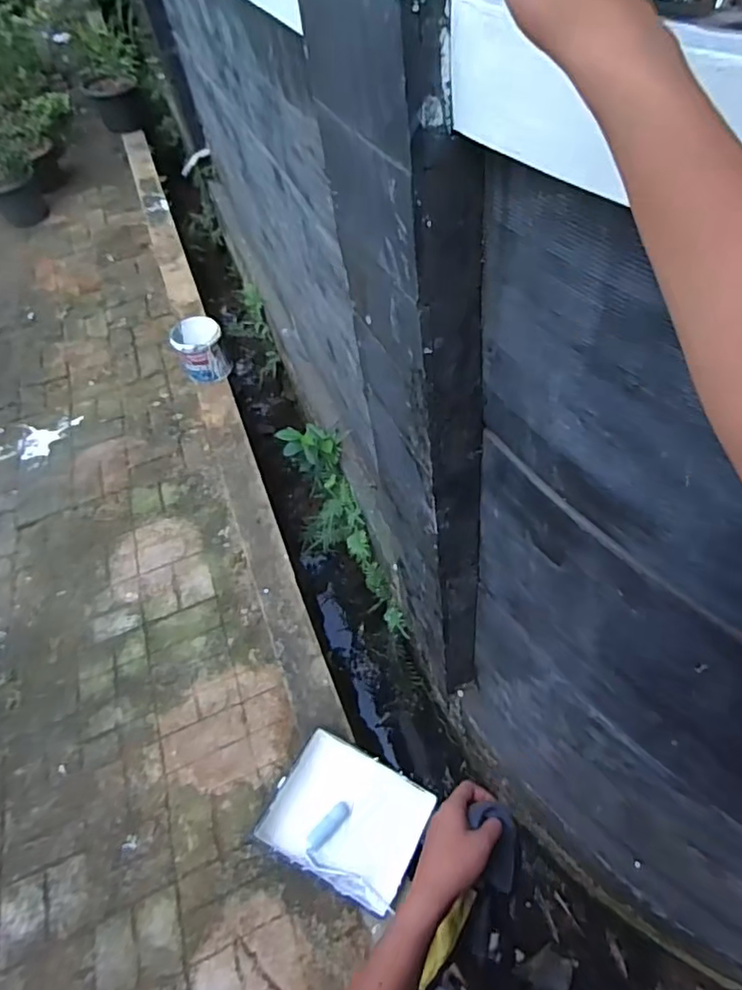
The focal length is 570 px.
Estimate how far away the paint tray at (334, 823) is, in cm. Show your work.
Opposite edges: (280, 782), (411, 863)
Real size ≈ 36.7 cm
Size in the image = √((411 - 280)² + (863 - 782)²) = 154 px
Distance from the camera = focal length × real size / size in the image = 570 × 36.7 / 154 = 135.8 cm
